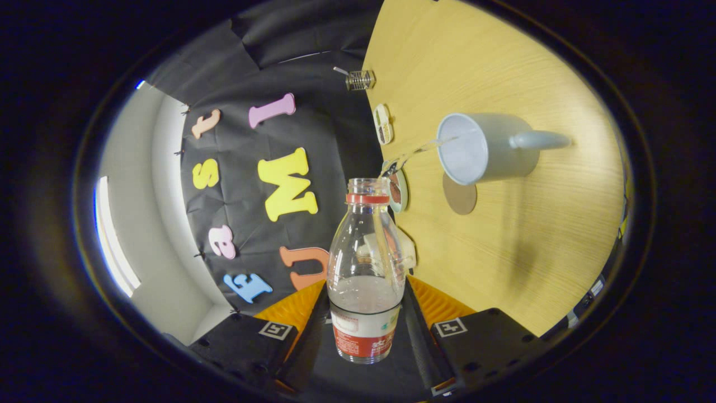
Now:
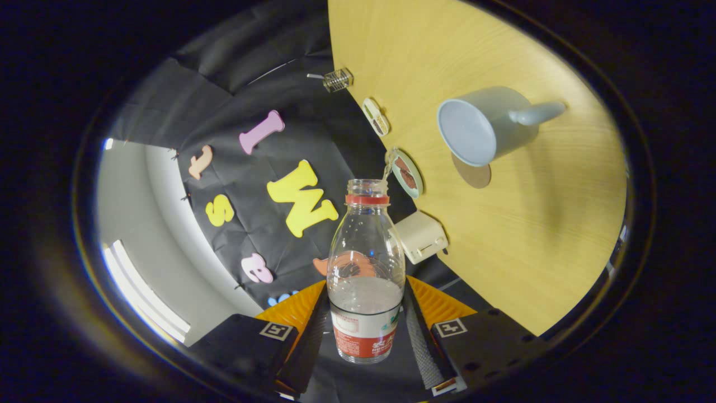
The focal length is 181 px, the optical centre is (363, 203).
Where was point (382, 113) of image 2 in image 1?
[390, 122]
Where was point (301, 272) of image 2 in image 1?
[266, 257]
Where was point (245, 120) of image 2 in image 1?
[261, 96]
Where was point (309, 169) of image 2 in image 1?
[304, 158]
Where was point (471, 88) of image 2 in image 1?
[481, 111]
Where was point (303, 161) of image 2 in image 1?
[300, 149]
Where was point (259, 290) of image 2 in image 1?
[217, 264]
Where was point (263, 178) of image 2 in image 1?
[257, 154]
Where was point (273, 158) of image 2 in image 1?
[274, 138]
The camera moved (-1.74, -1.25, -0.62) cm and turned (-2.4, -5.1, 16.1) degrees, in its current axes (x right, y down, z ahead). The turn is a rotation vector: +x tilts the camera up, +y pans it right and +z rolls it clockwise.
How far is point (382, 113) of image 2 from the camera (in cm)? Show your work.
Match in image 1: (390, 122)
Lens distortion: too large to triangulate
Depth: about 52.6 cm
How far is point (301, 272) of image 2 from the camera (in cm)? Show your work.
Match in image 1: (266, 257)
Lens distortion: too large to triangulate
Depth: about 87.4 cm
